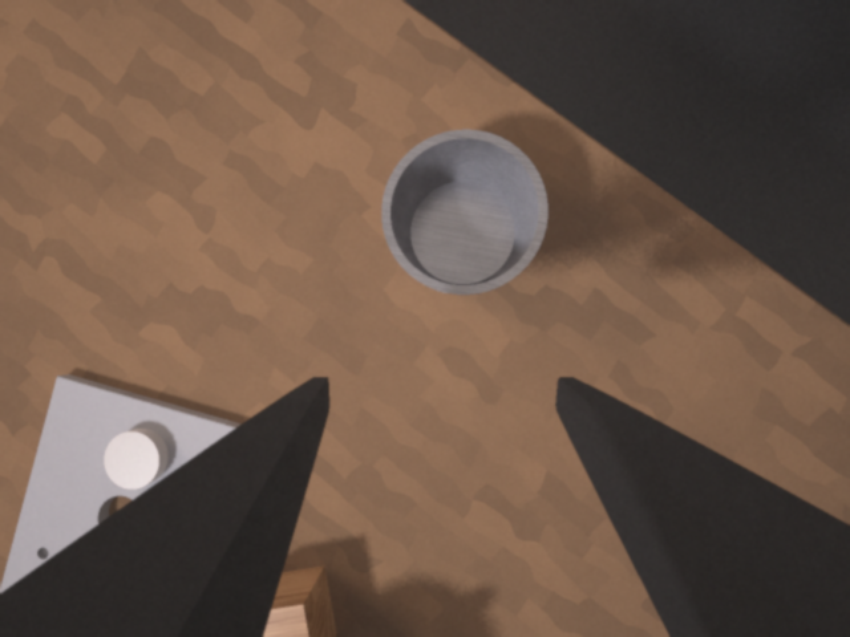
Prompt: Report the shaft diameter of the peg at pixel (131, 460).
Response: 2.9cm

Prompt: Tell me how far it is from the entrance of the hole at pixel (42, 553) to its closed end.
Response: 0.4cm

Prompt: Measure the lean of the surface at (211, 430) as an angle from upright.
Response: 90°

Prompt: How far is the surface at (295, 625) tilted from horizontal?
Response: 0°

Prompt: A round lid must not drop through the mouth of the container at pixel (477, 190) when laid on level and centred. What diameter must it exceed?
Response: 6.3cm

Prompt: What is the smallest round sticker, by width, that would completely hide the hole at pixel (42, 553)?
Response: 0.6cm

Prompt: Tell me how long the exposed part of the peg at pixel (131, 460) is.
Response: 0.8cm

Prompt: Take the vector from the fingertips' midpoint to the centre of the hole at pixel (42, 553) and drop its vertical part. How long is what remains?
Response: 23.9cm

